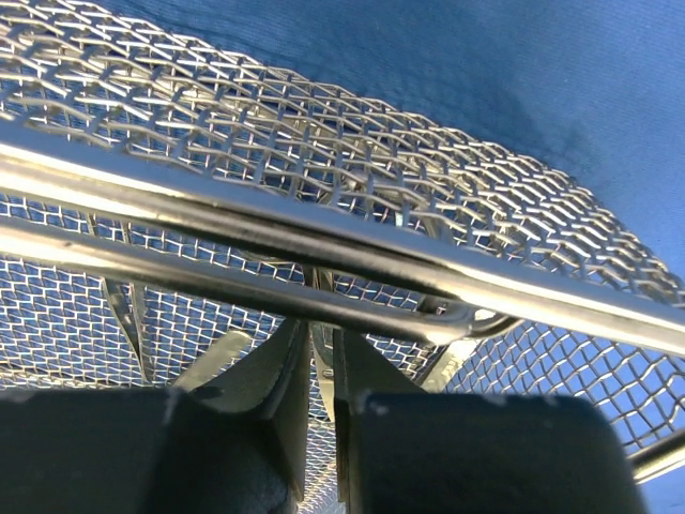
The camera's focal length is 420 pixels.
Prompt: If you measured from the camera, would the spot at pixel 352,258 or the spot at pixel 460,129 be closer?
Response: The spot at pixel 352,258.

Prompt: Which is further off, the spot at pixel 651,102 or the spot at pixel 72,383?
Response: The spot at pixel 72,383.

Prompt: Camera distance of the spot at pixel 166,328? [centimeters]
Response: 15.9 centimetres.

Prompt: How far away does the spot at pixel 354,260 sit from the point where this was shot? [centimeters]
Response: 5.3 centimetres.

Prompt: What depth would a depth sensor at the camera report for the spot at pixel 246,144? [centimeters]
Response: 6.6 centimetres.

Prompt: Kindly provide the distance between the spot at pixel 246,144 and the spot at pixel 354,260. [centimeters]
Response: 2.8 centimetres.

Prompt: distance from the spot at pixel 460,129 to the spot at pixel 72,383? [centimeters]
Response: 19.5 centimetres.

